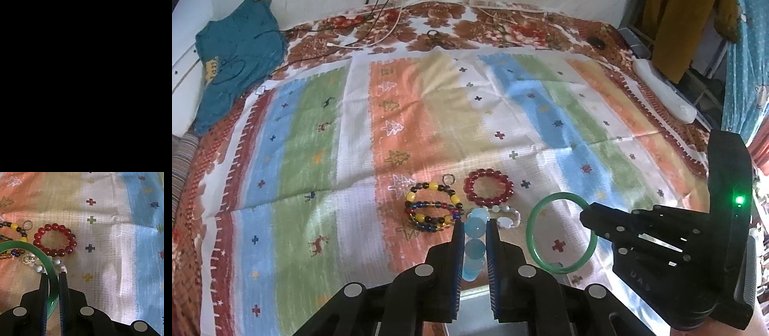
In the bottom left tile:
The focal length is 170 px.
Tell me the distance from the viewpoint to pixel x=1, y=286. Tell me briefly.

24.8 cm, roughly.

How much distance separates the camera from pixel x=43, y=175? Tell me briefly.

It's roughly 38.5 cm from the lens.

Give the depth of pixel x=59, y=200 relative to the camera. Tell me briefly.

Pixel x=59, y=200 sits about 34.0 cm away.

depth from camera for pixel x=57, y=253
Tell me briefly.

Looks like 28.1 cm.

